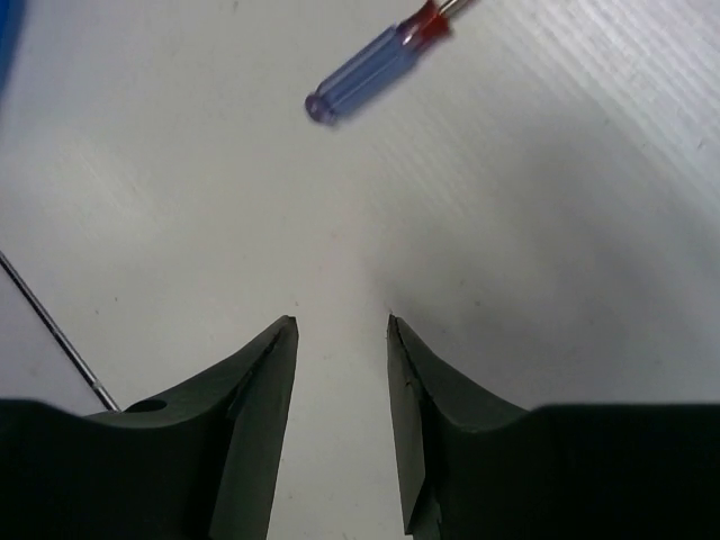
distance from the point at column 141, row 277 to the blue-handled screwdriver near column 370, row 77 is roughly 23 cm
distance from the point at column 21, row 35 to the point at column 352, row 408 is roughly 34 cm
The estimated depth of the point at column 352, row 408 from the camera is 27 cm.
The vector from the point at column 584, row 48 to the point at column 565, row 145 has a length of 4 cm.
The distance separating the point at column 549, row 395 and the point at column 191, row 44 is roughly 26 cm.
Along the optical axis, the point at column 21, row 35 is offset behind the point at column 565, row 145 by 13 cm.
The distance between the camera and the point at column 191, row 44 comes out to 24 cm.
